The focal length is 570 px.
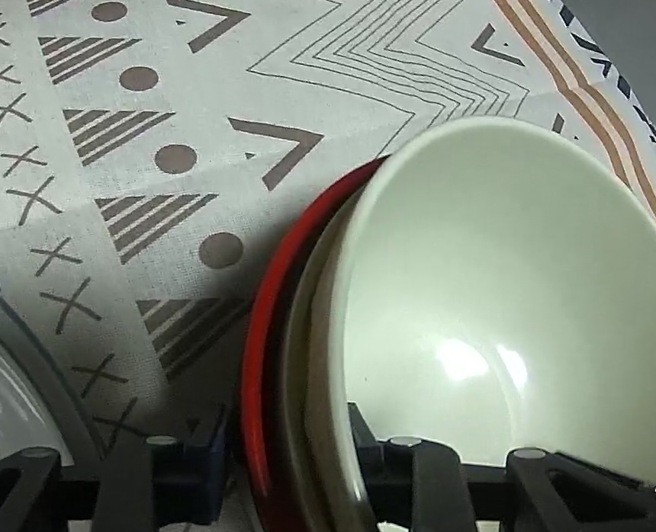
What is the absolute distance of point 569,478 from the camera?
9.0cm

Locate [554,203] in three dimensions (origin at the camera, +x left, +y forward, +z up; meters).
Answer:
(-0.083, 0.195, 0.023)

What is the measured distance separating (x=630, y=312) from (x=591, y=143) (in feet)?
0.610

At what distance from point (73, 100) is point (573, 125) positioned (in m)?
0.304

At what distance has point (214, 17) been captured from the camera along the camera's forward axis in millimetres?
262

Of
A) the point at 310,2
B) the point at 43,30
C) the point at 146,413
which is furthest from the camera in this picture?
the point at 310,2

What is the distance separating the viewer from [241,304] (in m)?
0.209

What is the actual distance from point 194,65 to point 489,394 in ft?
0.629

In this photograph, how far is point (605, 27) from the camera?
86.3cm

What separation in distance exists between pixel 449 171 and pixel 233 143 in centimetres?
10.0

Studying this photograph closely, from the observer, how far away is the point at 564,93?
0.363 m

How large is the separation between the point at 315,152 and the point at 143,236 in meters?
0.090

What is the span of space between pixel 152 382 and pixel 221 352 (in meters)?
0.028

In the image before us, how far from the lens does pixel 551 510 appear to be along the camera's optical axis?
0.077 metres

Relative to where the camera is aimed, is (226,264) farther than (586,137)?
No

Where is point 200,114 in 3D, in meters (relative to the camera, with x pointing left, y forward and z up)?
(0.054, 0.236, 0.066)

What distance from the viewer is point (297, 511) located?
115 millimetres

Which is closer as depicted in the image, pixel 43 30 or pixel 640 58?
pixel 43 30

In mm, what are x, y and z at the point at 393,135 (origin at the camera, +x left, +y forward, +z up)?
(-33, 278, 65)

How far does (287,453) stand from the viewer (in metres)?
0.118

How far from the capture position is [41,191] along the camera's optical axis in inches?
7.58

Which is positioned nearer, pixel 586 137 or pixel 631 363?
pixel 631 363

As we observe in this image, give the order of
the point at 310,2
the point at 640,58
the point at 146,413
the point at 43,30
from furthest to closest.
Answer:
the point at 640,58 → the point at 310,2 → the point at 43,30 → the point at 146,413
